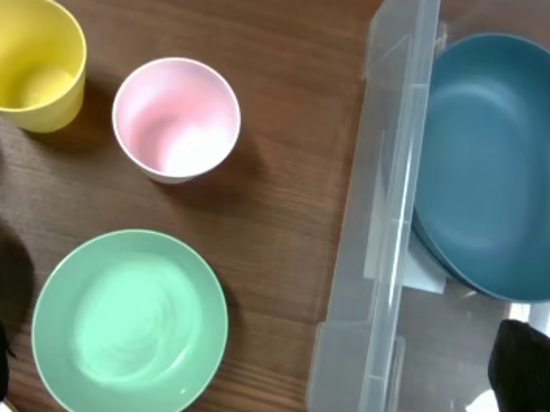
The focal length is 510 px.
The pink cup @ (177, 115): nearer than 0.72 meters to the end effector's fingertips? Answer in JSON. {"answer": true}
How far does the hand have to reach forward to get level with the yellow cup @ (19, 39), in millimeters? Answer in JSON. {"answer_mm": 271}
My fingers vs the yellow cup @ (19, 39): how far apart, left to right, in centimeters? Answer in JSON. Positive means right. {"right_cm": -15.8}
